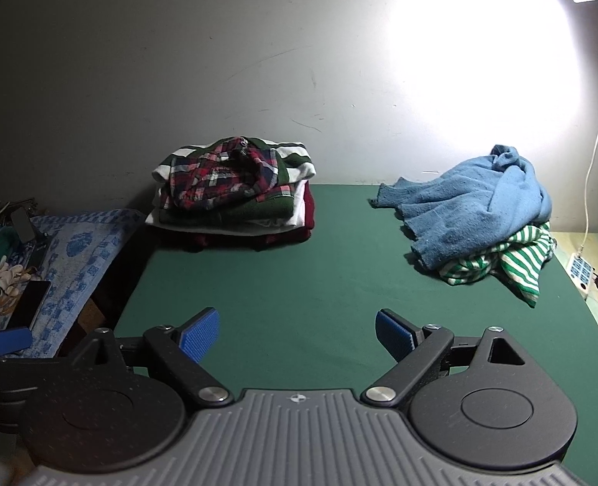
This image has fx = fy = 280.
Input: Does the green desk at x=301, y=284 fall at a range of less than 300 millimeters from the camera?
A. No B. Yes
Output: A.
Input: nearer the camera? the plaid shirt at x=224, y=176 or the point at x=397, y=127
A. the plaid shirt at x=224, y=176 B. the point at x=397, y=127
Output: A.
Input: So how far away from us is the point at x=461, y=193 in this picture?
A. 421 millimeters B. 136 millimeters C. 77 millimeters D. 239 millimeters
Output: A.
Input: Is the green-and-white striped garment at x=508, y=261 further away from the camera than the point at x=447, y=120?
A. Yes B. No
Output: B.
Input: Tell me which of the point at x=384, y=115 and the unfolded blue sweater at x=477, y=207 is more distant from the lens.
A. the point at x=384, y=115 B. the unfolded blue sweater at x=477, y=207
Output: A.
